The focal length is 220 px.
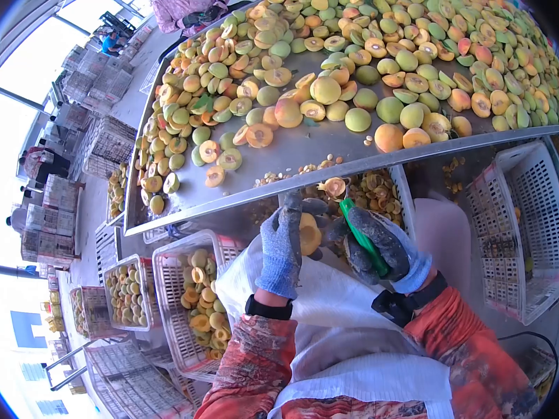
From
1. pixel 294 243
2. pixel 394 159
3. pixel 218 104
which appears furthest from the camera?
pixel 218 104

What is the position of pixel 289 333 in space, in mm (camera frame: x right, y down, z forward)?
(17, 189, 287)

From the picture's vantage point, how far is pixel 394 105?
1.236 feet

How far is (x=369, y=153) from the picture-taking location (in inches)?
16.34

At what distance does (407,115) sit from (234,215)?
77.7cm

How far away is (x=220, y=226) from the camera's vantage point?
3.063 feet

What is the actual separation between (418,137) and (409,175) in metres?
0.411

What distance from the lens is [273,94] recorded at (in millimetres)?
532

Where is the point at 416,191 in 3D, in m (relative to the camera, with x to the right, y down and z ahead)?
(0.502, -0.070, 0.673)

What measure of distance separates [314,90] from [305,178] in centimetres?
20.2

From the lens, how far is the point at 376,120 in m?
0.419

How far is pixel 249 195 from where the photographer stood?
454mm

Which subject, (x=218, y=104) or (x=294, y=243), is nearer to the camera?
(x=294, y=243)

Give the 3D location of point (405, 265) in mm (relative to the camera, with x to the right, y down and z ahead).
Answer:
(157, 69, 227)

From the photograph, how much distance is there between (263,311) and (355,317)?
167 millimetres

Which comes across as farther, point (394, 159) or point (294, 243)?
point (394, 159)

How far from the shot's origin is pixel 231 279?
0.439 metres

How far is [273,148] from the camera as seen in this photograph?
517mm

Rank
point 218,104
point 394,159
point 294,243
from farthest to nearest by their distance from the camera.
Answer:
1. point 218,104
2. point 394,159
3. point 294,243

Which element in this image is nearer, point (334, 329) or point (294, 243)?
point (294, 243)

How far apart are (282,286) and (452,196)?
792mm

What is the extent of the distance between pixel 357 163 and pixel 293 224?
0.638 ft

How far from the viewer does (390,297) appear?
0.262m
